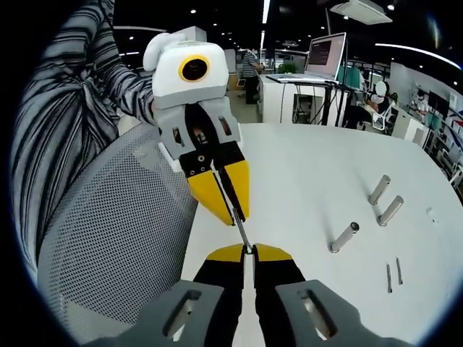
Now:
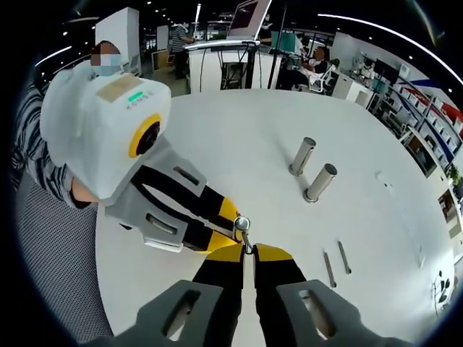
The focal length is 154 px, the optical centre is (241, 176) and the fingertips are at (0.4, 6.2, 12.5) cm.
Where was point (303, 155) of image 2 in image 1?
[381, 188]
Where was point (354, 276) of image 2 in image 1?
[404, 286]
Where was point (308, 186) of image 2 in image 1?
[381, 214]
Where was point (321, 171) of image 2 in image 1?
[393, 201]
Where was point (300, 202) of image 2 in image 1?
[374, 226]
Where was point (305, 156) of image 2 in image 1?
[382, 189]
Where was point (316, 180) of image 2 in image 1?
[388, 209]
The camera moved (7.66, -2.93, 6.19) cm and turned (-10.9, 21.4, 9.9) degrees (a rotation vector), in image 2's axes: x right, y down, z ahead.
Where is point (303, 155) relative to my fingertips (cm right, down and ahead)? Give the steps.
Same point in image 1: (381, 188)
Lens distortion: too large to triangulate
Depth ≈ 21.1 cm
Right of the camera ≈ 9.1 cm
Down from the camera ≈ -3.2 cm
Offset = (right, down, depth) - fingertips = (9.1, -3.2, 21.1) - (0.4, 6.2, 12.5) = (8.7, -9.4, 8.6) cm
If I closed now, would that point be between the fingertips? no
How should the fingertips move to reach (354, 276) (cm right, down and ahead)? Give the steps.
Same point in image 1: (404, 286)
Lens distortion: too large to triangulate
Depth ≈ 13.6 cm
Right of the camera ≈ 16.0 cm
Down from the camera ≈ 14.1 cm
Offset = (right, down, depth) - fingertips = (16.0, 14.1, 13.6) - (0.4, 6.2, 12.5) = (15.6, 7.9, 1.1) cm
If I closed now, would that point be between the fingertips? no
